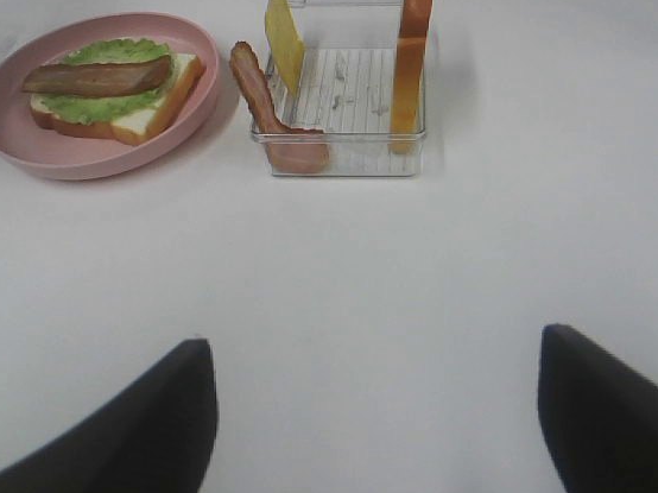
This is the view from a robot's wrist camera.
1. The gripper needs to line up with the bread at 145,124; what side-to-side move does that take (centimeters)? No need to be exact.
Left by 17 cm
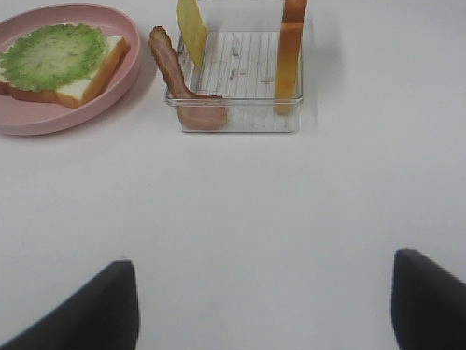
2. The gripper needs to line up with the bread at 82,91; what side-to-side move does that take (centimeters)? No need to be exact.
Left by 17 cm
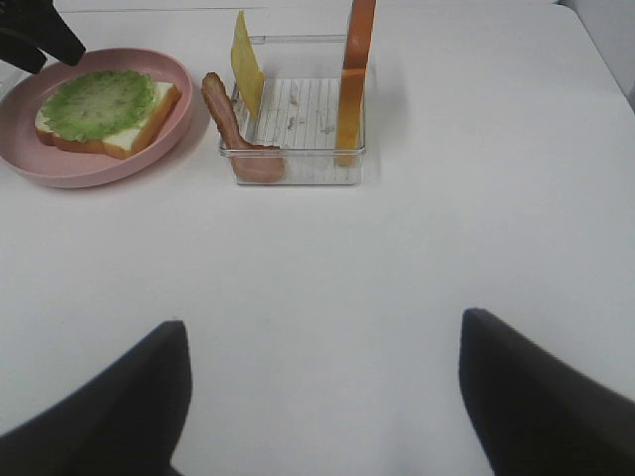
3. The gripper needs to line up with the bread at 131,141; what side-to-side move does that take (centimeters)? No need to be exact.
Left by 17 cm
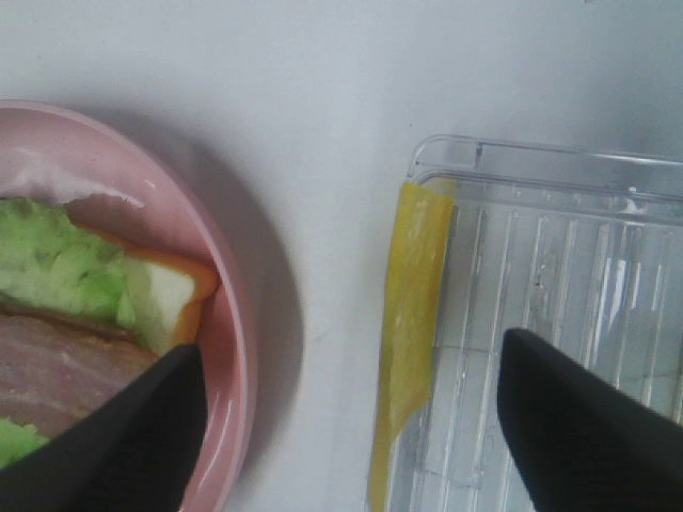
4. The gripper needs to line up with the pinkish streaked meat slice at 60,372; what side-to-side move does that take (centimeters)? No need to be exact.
Left by 10 cm
